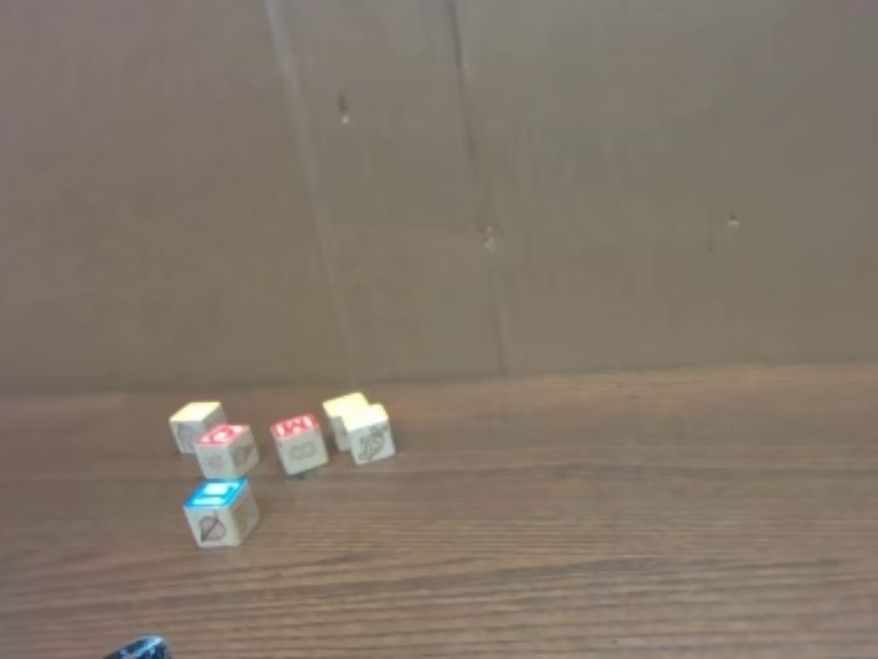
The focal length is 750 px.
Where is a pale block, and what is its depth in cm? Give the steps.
Position in the image: (227, 452)
Opposite edges: (195, 450), (257, 450)
Apparent size = 257 − 195 = 62 px
True size ≈ 4.2 cm
Distance = focal length × true size / apparent size = 750 × 4.2 / 62 = 50.8 cm
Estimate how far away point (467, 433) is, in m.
0.565
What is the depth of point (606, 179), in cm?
56.9
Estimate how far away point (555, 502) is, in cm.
46.8
